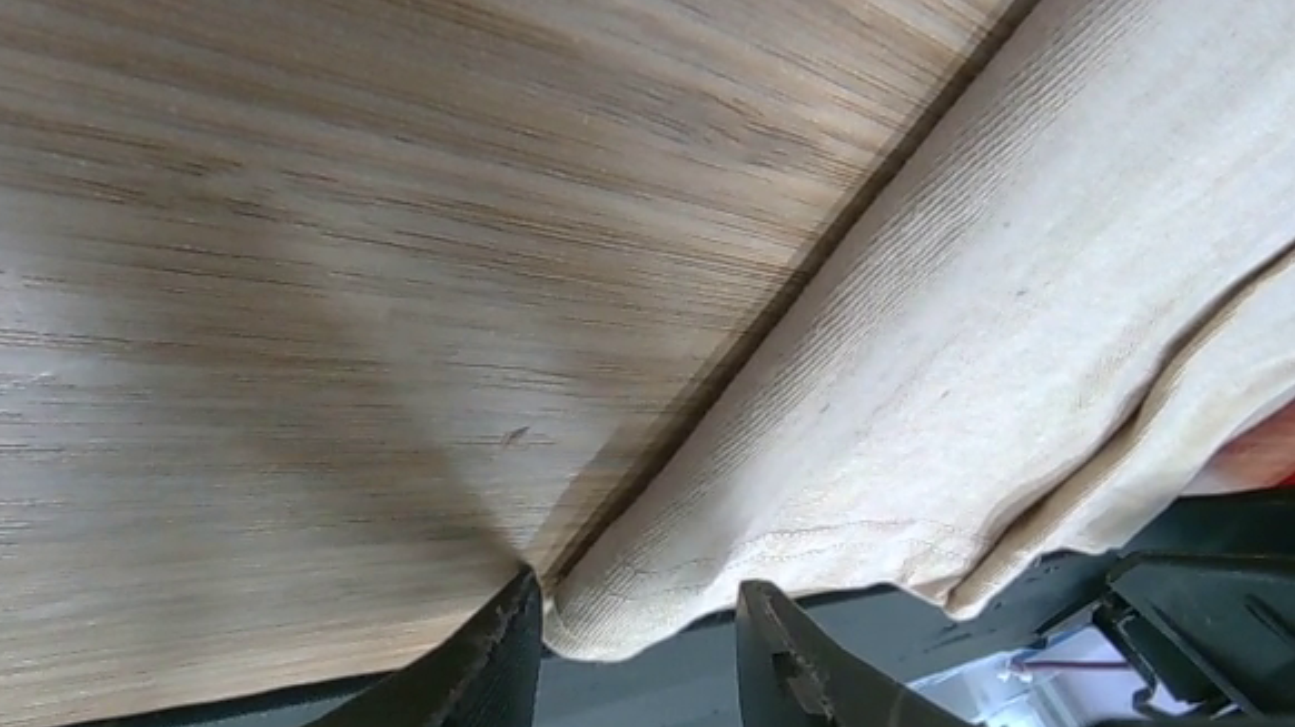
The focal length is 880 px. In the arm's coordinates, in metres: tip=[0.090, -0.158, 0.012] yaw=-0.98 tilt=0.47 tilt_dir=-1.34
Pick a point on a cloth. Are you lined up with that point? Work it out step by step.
Cloth: pixel (1115, 259)
Going straight down, the gripper lands at: (641, 583)
Gap right in the image ≈ 0.078 m
Gap up in the image ≈ 0.045 m
Image right, in the arm's axes = (cos(yaw), sin(yaw)) = (cos(-0.98), sin(-0.98)) = (0.557, -0.830)
Image up, in the arm's axes = (-sin(yaw), cos(yaw)) = (0.830, 0.557)
Move = gap right · image right + gap up · image up = 0.078 · (0.557, -0.830) + 0.045 · (0.830, 0.557) = (0.081, -0.040) m
Target = tip + move = (0.090, -0.158) + (0.081, -0.040) = (0.171, -0.198) m
Distance to move = √(0.081² + (-0.040)²) = 0.090 m
Lined up (within 0.02 m)? 0.090 ≥ 0.02, so no
